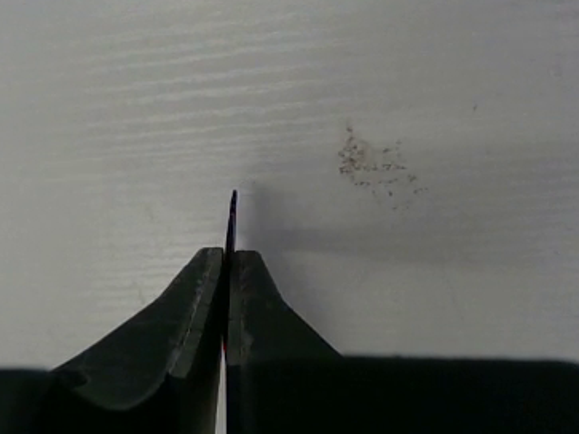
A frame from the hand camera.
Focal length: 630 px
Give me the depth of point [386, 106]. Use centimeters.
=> 14.0
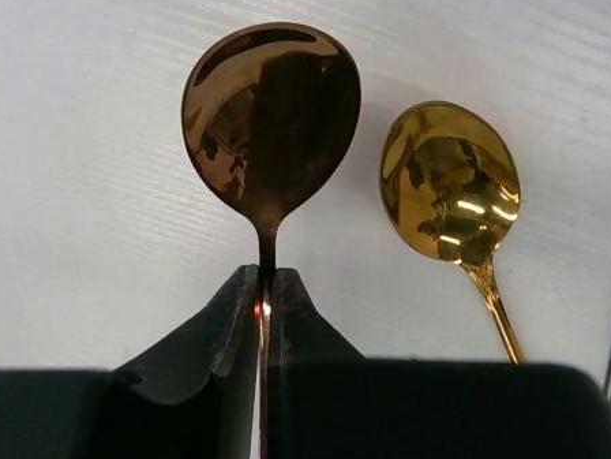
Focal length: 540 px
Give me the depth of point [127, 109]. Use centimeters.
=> 18.5
